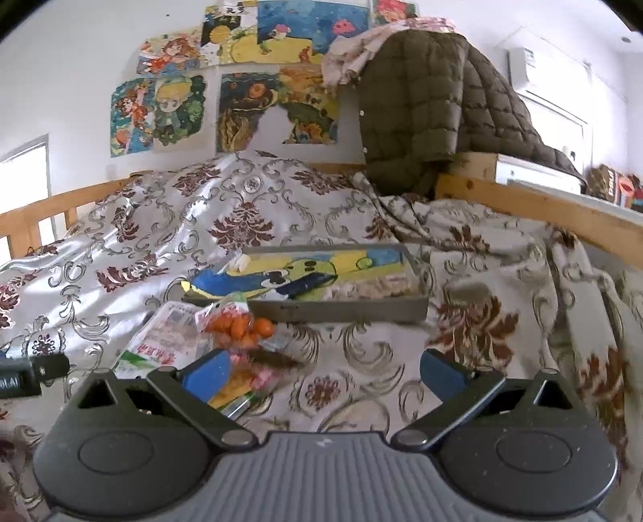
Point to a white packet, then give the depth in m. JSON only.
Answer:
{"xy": [160, 341], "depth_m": 0.325}

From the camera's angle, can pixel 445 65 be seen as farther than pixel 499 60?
No

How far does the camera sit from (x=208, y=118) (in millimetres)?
1114

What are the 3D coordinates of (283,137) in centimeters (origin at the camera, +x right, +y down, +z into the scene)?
(-18.4, -62.1, 120.3)

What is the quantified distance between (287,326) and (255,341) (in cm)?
7.8

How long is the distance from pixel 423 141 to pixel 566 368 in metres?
0.703

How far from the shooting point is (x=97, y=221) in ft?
2.149

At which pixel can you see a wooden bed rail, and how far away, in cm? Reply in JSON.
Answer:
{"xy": [542, 204], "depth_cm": 42.3}

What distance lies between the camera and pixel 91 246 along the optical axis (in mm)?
513

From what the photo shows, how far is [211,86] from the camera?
3.468ft

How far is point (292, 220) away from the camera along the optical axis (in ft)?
2.549

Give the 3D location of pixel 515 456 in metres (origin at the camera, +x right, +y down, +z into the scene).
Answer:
(0.037, 0.035, 0.042)

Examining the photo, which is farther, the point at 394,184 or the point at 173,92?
the point at 173,92

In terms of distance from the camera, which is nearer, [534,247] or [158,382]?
[158,382]

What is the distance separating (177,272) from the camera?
0.519 m

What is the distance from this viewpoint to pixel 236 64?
40.57 inches

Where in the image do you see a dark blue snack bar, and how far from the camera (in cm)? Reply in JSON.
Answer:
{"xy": [305, 284], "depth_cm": 49.8}

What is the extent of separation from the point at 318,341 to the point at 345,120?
1.153 metres

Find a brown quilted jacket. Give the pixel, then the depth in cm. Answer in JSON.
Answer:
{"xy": [425, 105], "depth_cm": 72.3}

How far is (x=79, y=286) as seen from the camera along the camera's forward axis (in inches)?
15.94

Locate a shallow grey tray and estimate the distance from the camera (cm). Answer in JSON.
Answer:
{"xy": [342, 311], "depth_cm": 39.1}

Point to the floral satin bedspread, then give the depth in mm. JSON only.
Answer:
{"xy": [200, 224], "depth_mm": 709}

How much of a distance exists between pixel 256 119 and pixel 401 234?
2.929 ft
